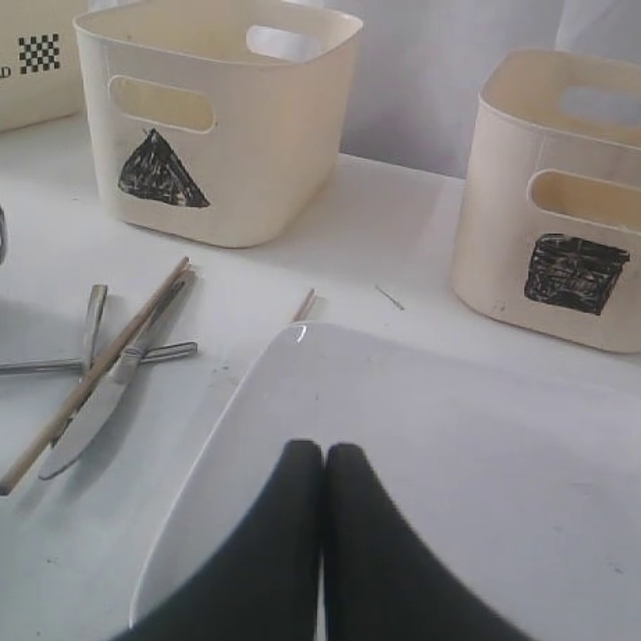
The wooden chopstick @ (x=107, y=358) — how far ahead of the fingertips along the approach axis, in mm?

It's 262 mm.

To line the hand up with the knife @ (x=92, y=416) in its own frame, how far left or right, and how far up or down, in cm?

The alignment correction needed for the knife @ (x=92, y=416) in the tool frame is 11.9 cm left and 11.0 cm down.

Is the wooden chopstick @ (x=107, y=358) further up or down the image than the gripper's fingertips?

The wooden chopstick @ (x=107, y=358) is further up in the image.

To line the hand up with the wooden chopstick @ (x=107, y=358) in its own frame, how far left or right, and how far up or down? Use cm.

The gripper should go 12.2 cm left and 9.6 cm down.

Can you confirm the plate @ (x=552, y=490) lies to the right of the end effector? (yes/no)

yes

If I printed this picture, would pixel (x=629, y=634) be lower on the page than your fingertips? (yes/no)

Yes.

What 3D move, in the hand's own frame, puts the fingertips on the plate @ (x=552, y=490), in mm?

Using the gripper's own axes, the move from the fingertips to the plate @ (x=552, y=490) is 121 mm right, 143 mm down and 199 mm forward.

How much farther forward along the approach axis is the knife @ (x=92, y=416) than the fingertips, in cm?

Estimated 21.9 cm.

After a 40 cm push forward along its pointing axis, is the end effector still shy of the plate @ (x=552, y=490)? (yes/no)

no

